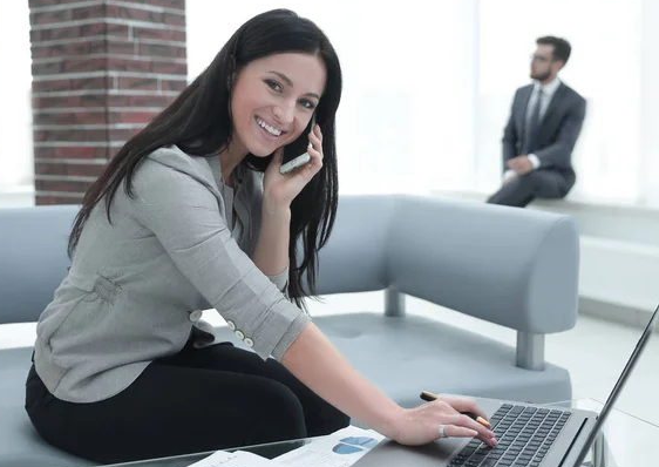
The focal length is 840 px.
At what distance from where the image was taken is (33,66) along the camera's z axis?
3885 millimetres

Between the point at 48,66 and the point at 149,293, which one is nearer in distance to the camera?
the point at 149,293

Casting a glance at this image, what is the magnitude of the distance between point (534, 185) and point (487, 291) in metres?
3.14

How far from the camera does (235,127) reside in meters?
1.73

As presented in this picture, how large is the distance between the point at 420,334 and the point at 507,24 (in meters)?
4.24

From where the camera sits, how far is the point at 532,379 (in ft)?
7.25

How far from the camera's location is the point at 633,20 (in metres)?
5.14

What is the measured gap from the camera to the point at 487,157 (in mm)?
6590

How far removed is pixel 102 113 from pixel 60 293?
6.75ft

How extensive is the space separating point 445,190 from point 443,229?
420 cm

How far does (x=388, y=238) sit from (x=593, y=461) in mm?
1405

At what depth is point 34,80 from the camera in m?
3.89

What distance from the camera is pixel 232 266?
145 cm

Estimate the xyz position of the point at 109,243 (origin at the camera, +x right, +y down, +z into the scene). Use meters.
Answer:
(-0.42, 0.02, 1.62)

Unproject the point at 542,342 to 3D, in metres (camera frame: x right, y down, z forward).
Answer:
(0.58, 0.29, 2.29)

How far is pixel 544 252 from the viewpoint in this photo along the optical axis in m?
2.22

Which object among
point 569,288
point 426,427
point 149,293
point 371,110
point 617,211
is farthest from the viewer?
point 371,110

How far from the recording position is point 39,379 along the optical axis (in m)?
1.73

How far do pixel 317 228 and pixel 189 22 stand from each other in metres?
4.31

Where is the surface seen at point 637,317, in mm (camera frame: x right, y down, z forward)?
(1796, 489, 4913)

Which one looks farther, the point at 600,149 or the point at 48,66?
the point at 600,149

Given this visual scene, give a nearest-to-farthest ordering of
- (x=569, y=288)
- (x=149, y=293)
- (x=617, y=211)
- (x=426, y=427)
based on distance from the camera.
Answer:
(x=426, y=427) < (x=149, y=293) < (x=569, y=288) < (x=617, y=211)

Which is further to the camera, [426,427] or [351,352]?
[351,352]
